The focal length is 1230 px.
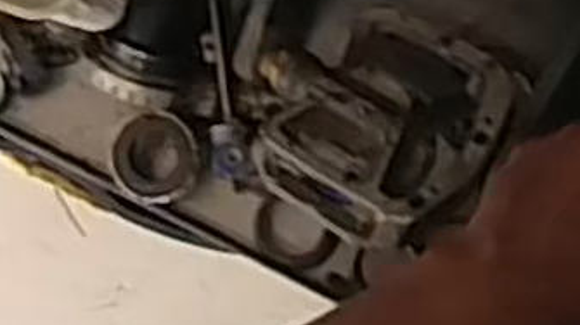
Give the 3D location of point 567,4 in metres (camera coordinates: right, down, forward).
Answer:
(0.129, -0.074, 0.589)

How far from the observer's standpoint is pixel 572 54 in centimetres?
56.9

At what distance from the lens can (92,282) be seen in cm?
146.8

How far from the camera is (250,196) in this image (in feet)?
1.950

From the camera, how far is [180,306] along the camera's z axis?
4.757 ft

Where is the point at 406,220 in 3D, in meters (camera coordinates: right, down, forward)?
(0.048, 0.024, 0.516)

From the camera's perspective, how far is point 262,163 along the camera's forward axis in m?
0.563

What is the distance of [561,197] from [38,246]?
1.101m

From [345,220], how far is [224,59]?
0.106 m

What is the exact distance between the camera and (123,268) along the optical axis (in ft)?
4.789

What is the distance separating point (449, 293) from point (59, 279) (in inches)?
42.47

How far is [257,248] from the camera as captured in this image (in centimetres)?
59.5

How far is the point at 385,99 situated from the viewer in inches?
21.49

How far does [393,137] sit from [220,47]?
0.339 feet

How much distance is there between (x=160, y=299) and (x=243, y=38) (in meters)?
0.914

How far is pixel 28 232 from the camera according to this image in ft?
4.820

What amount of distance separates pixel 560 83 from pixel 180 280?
92.9cm

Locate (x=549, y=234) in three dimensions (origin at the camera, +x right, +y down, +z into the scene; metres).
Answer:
(0.093, 0.026, 0.446)
